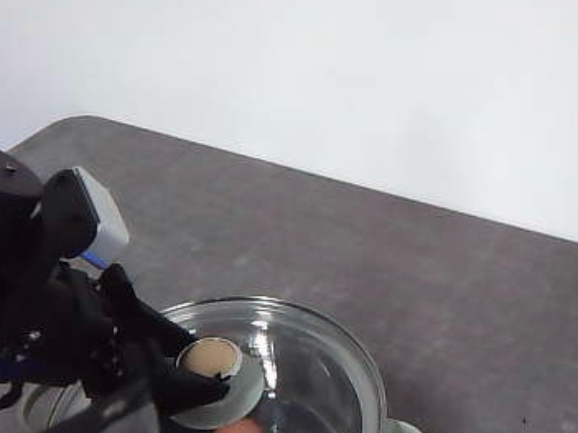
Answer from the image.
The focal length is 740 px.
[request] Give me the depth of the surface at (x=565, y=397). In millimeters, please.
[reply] 686 millimeters
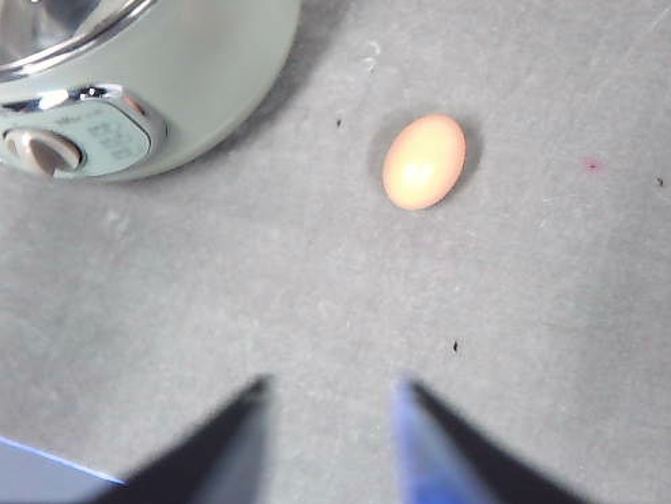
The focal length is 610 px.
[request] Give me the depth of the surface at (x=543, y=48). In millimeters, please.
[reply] 395 millimeters
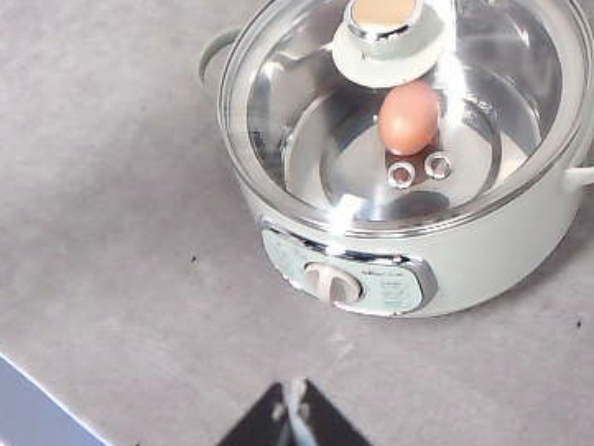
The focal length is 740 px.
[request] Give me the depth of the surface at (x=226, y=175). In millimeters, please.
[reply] 651 millimeters
